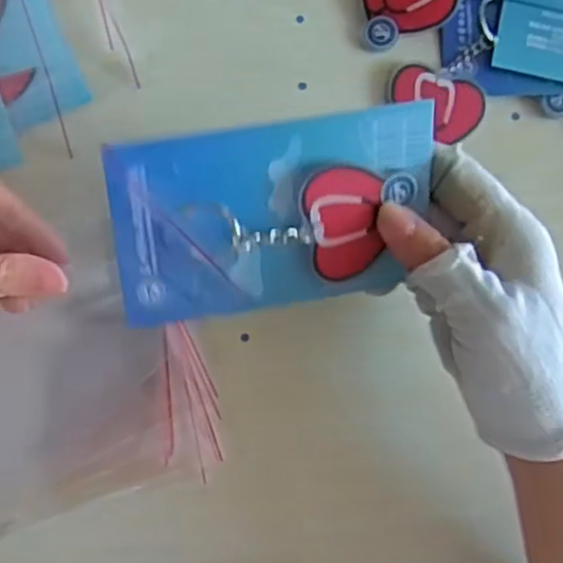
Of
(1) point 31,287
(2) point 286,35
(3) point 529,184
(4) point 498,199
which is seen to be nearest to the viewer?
(1) point 31,287

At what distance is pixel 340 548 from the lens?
376 mm

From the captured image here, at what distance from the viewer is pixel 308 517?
373 millimetres

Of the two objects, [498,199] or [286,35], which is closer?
[498,199]

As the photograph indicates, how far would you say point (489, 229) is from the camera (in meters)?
0.299

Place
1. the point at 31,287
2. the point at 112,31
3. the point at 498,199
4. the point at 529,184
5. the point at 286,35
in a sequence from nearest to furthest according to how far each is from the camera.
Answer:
the point at 31,287 < the point at 498,199 < the point at 112,31 < the point at 286,35 < the point at 529,184

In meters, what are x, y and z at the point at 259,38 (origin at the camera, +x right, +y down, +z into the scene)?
(-0.012, -0.127, 0.366)

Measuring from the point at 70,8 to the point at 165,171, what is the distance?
0.117 meters

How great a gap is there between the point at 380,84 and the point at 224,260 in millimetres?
150

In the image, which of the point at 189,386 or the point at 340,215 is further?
the point at 189,386

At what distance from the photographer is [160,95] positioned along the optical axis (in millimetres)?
349

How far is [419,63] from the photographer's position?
38.3 cm

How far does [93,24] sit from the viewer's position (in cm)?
32.9

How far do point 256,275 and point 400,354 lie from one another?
0.108 m

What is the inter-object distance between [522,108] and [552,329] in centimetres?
16.3

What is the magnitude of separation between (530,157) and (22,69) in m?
0.278

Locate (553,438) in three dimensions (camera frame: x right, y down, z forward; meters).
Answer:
(0.103, 0.060, 0.299)

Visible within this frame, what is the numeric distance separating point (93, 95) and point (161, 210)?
9.6 cm

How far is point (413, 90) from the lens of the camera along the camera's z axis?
15.02 inches

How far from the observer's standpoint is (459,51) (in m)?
0.390

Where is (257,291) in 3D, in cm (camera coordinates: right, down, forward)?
(-1.1, 0.4, 30.4)

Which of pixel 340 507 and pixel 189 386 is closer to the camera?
pixel 189 386

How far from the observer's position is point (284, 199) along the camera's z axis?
28.9 centimetres
